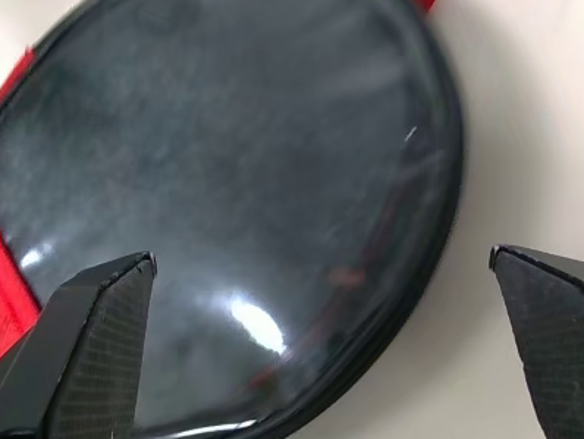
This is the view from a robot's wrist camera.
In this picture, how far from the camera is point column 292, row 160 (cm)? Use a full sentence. From the viewpoint of this photo, point column 292, row 160 is 15.9 centimeters away.
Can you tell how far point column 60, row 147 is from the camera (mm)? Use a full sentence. Point column 60, row 147 lies at roughly 188 millimeters from the camera.
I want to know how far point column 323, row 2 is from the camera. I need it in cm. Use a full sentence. The distance between the lens and point column 323, row 2 is 17.0 centimeters.
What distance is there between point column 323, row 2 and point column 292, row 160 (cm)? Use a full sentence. The vector from point column 323, row 2 to point column 292, row 160 has a length of 4.9 centimeters.
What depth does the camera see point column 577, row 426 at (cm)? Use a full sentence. Point column 577, row 426 sits 8.2 centimeters from the camera.
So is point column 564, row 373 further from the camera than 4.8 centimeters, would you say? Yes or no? yes
